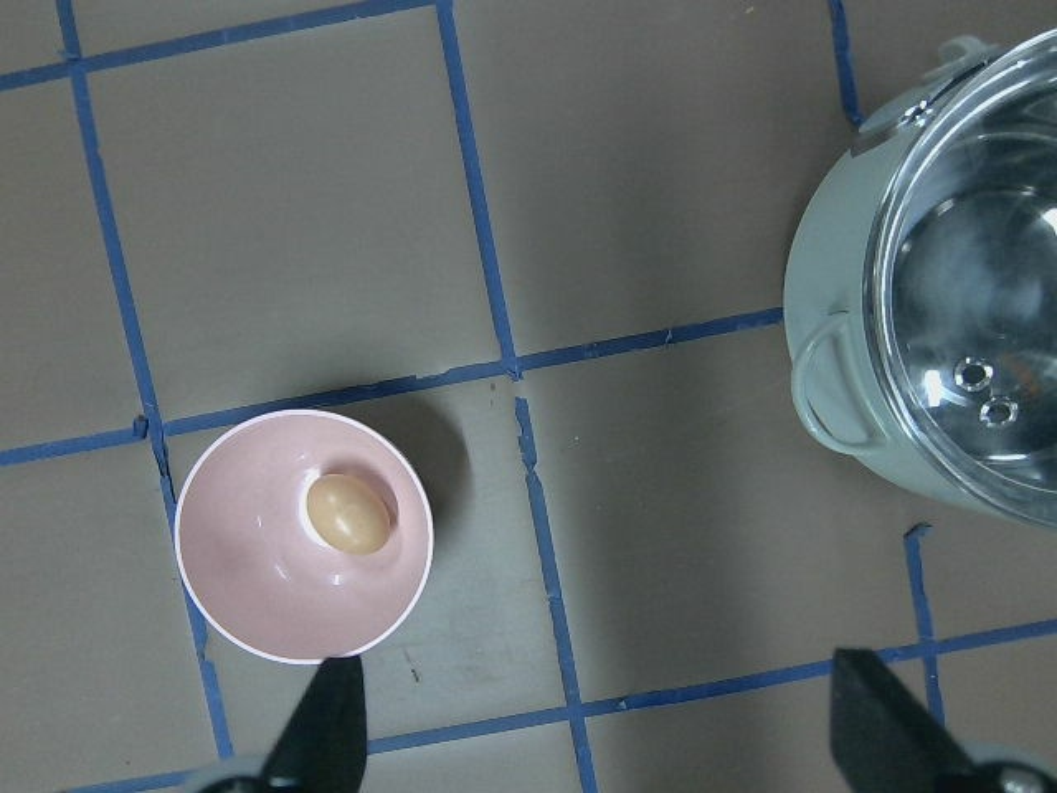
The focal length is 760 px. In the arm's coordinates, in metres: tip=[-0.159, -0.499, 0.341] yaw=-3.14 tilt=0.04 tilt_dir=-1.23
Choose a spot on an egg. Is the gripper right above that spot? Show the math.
Egg: pixel (347, 511)
Going straight down, the gripper lands at: (559, 451)
Error right in the image: about -0.131 m
Error up in the image: about -0.032 m
Image right, in the arm's axes = (cos(yaw), sin(yaw)) = (cos(-3.14), sin(-3.14)) = (-1.000, -0.002)
Image up, in the arm's axes = (-sin(yaw), cos(yaw)) = (0.002, -1.000)
Move = error right * image right + error up * image up = -0.131 * (-1.000, -0.002) + (-0.032) * (0.002, -1.000) = (0.131, 0.032) m
Goal = tip + move = (-0.159, -0.499) + (0.131, 0.032) = (-0.028, -0.467) m
Length of the move = sqrt(0.131^2 + 0.032^2) = 0.135 m
Lined up (within 0.02 m)? 0.135 >= 0.02, so no
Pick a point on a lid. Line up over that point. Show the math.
Lid: pixel (963, 246)
Going straight down, the gripper lands at: (559, 451)
Error right in the image: about 0.238 m
Error up in the image: about 0.125 m
Image right, in the arm's axes = (cos(yaw), sin(yaw)) = (cos(-3.14), sin(-3.14)) = (-1.000, -0.002)
Image up, in the arm's axes = (-sin(yaw), cos(yaw)) = (0.002, -1.000)
Move = error right * image right + error up * image up = 0.238 * (-1.000, -0.002) + 0.125 * (0.002, -1.000) = (-0.238, -0.125) m
Goal = tip + move = (-0.159, -0.499) + (-0.238, -0.125) = (-0.397, -0.624) m
Length of the move = sqrt((-0.238)^2 + (-0.125)^2) = 0.269 m
Lined up already (within 0.02 m)? 0.269 >= 0.02, so no
